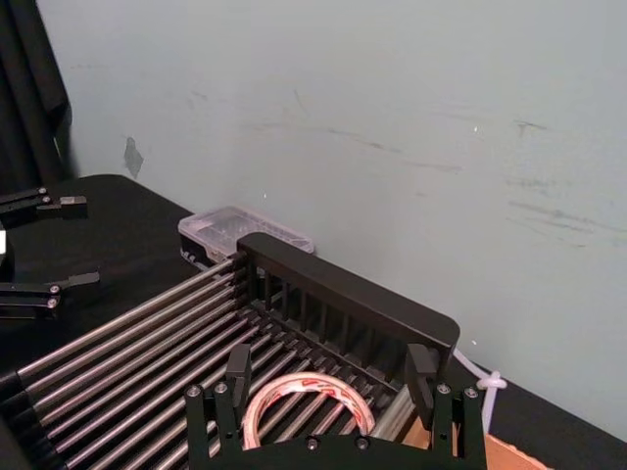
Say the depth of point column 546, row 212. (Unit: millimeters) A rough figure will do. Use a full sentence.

The z-distance from the camera to point column 546, row 212 is 290 millimetres.

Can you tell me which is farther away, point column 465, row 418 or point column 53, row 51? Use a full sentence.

In terms of distance to the camera, between point column 465, row 418 and point column 53, row 51 the larger belongs to point column 53, row 51.

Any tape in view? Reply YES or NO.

YES.

